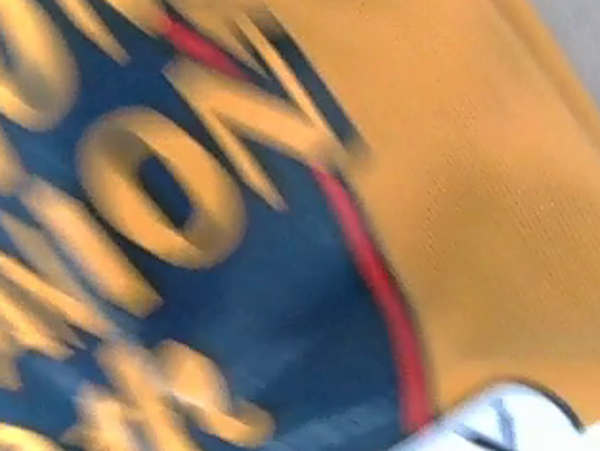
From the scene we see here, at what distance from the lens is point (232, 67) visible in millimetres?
121

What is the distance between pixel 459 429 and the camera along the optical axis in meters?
0.138

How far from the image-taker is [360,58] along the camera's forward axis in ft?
0.396

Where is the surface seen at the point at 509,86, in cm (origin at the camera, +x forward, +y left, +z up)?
(12.3, -3.2, 2.2)

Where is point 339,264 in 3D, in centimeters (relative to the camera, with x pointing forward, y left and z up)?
(12.9, -0.6, -0.7)

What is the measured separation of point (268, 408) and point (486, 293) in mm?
43

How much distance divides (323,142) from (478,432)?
5.9 cm

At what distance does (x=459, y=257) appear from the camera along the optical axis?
12.9cm

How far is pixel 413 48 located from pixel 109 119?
0.166 feet

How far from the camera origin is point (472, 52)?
0.122 metres

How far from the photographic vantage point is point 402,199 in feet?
0.415

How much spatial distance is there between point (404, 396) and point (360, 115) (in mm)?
50

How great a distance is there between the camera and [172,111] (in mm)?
124

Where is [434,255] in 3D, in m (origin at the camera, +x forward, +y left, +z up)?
(0.129, -0.022, -0.005)

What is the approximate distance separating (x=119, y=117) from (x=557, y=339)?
0.270 feet

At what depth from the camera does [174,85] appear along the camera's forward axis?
123 mm

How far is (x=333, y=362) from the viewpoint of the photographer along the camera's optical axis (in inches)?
5.31

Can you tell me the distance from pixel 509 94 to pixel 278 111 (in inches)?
1.43
